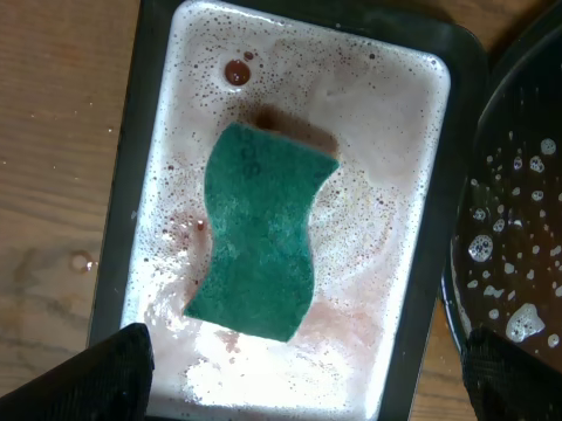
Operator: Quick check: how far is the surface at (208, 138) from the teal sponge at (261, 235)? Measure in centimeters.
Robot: Around 6.7 cm.
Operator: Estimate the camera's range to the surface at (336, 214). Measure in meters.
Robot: Around 0.238 m.
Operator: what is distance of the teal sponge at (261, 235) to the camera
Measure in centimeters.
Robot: Around 21.7 cm.
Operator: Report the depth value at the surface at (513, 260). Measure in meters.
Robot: Around 0.249 m.
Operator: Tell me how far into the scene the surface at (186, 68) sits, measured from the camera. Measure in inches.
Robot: Around 8.9 in.
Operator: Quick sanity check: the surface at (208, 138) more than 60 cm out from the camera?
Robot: No.
